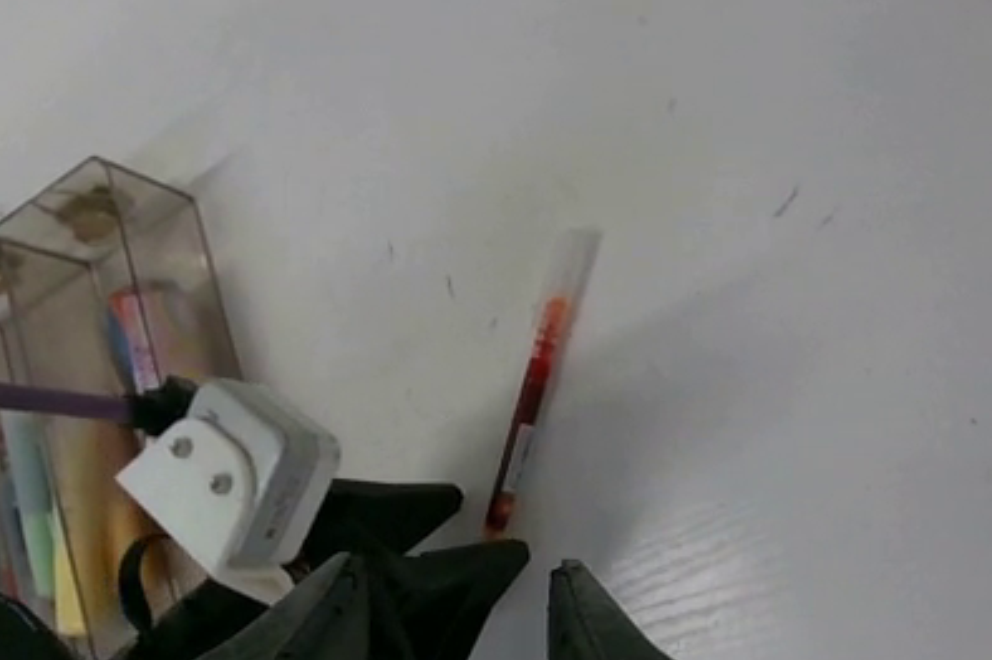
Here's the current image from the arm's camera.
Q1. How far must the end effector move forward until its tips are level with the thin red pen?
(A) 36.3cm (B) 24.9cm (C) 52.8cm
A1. B

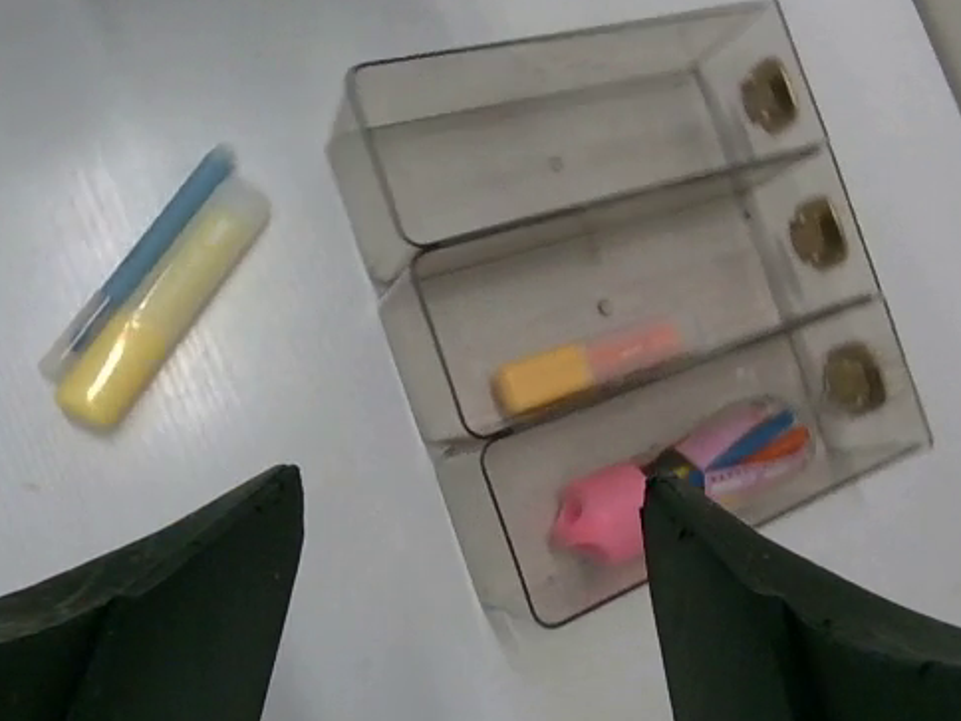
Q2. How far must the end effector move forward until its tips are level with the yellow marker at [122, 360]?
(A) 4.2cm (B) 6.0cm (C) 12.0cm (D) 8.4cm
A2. C

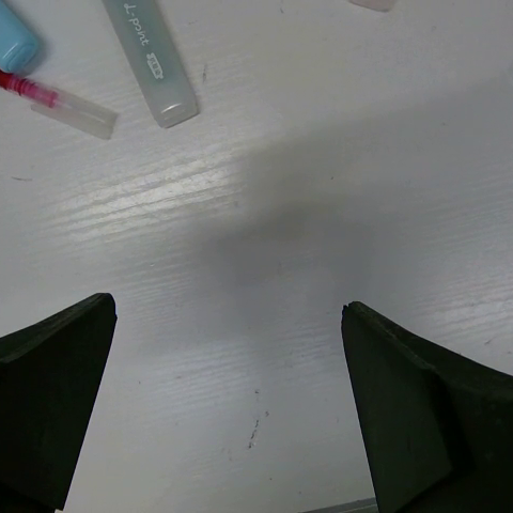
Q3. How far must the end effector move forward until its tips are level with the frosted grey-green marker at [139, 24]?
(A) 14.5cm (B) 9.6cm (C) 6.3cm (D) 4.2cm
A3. A

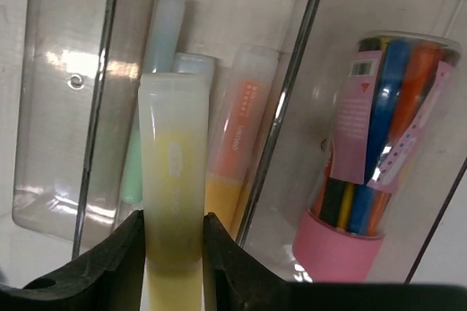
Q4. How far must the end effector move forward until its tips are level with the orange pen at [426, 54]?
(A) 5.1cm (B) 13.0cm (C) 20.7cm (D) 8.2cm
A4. A

